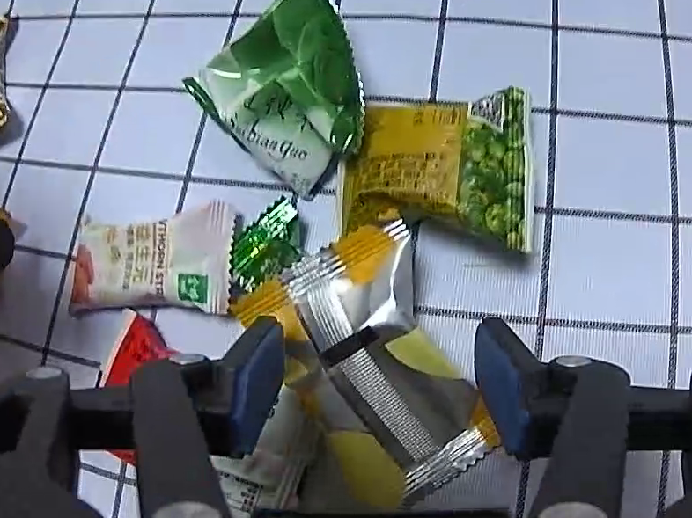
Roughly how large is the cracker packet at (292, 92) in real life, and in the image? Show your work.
Actual size ≈ 4.8 cm
Edge pixels: (240, 144), (347, 38)
Size in the image = √((347 − 240)² + (144 − 38)²) = 151 px
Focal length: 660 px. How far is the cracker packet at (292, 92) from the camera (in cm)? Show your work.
Distance = focal length × actual size ÷ size in the image = 660 × 4.8 ÷ 151 = 21.0 cm
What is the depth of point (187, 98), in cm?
24.0
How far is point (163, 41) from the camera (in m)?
0.253
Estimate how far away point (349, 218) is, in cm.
19.8
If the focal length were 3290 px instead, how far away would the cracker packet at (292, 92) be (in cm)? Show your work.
Distance = focal length × actual size ÷ size in the image = 3290 × 4.8 ÷ 151 = 104.6 cm
